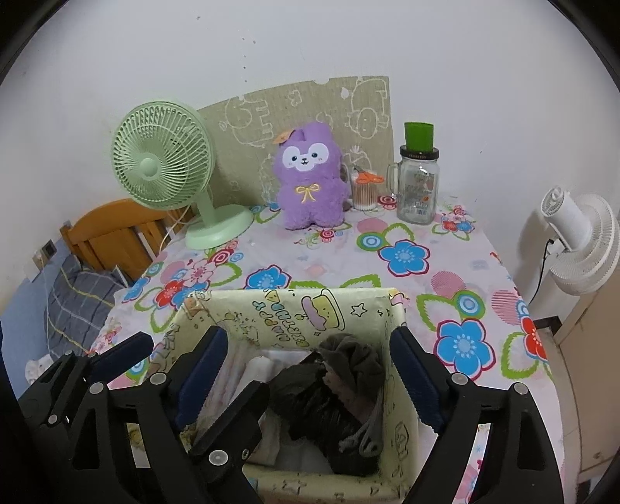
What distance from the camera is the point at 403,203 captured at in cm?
40.1

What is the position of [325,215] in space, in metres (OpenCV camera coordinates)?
(0.033, -0.092, 0.434)

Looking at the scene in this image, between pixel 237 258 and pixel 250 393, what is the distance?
0.35m

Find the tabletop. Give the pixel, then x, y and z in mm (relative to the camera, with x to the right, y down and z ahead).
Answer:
(407,232), at (178, -60, 399)

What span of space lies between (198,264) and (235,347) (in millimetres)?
265

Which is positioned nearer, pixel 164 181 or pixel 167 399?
pixel 167 399

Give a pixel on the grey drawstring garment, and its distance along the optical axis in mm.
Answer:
(355,366), 168 mm

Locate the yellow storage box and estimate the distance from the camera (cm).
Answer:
[298,306], 19.7 cm

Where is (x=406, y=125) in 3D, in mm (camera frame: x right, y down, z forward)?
(165, -235, 325)

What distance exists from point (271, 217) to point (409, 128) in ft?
1.13

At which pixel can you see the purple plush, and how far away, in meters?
(310, 178), 0.415 meters

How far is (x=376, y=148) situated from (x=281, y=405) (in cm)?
50.5

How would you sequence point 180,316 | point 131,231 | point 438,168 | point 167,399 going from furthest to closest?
1. point 131,231
2. point 438,168
3. point 180,316
4. point 167,399

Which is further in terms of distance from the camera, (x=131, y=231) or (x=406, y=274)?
(x=131, y=231)

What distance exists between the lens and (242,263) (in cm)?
40.8

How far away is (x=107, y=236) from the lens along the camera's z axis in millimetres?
710

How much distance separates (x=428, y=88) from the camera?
1.151ft

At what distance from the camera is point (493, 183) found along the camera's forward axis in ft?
1.46

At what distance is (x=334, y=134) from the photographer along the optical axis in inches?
18.14

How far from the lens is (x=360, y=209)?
48.2 cm

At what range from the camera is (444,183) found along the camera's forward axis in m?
0.48
